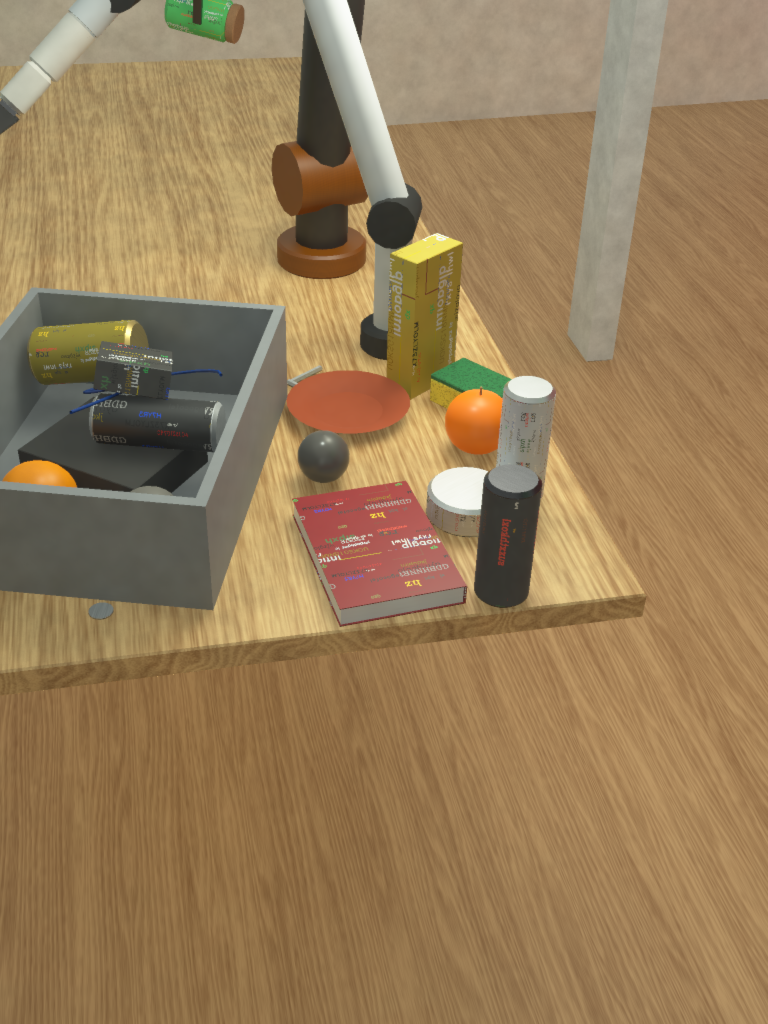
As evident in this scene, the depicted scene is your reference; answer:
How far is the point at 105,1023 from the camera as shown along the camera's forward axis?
147.3cm

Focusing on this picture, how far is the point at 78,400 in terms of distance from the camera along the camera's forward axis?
4.677ft

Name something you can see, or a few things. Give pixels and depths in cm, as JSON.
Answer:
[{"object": "box", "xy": [423, 311], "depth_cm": 139.6}, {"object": "coin", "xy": [101, 611], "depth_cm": 112.0}]

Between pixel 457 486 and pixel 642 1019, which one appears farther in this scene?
pixel 642 1019

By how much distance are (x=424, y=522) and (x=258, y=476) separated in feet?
0.671

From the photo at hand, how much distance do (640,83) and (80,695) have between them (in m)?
1.661

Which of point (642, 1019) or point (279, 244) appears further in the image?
point (279, 244)

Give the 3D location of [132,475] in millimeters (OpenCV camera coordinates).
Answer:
(-257, -37, 1230)

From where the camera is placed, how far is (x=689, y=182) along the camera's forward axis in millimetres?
3867

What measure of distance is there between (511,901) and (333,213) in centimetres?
98.2

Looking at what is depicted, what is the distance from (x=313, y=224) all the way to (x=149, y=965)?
1020mm

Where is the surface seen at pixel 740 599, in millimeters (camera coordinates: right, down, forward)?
(643, 158, 2167)

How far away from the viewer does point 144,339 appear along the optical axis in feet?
4.501

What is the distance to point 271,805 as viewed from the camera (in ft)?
5.759

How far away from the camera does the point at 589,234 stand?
9.079 feet

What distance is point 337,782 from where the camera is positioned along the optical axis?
70.64 inches

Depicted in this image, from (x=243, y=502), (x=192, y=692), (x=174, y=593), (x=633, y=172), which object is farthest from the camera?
(x=633, y=172)

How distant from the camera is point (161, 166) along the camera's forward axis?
81.49 inches
